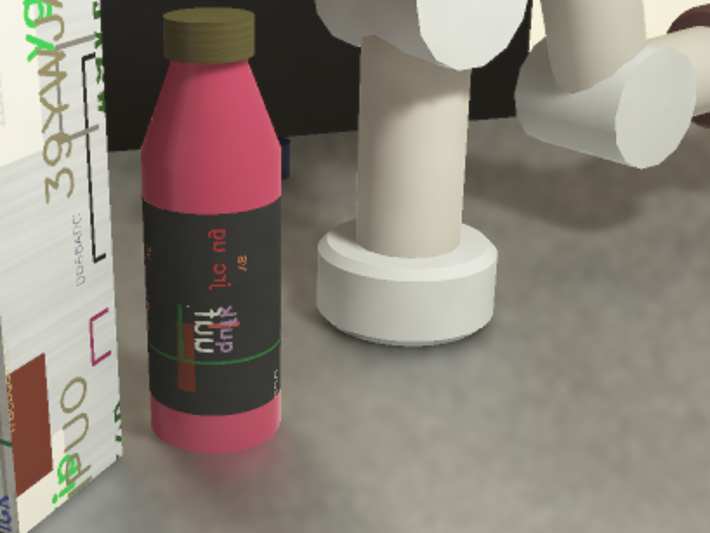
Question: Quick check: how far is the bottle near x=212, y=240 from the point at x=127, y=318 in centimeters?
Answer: 14.9

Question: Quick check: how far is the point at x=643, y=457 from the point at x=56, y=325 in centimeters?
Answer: 20.9

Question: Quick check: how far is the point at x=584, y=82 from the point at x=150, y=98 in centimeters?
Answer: 60.5

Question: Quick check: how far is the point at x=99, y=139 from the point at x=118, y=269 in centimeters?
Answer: 21.9

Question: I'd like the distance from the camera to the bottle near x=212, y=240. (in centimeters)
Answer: 39.0

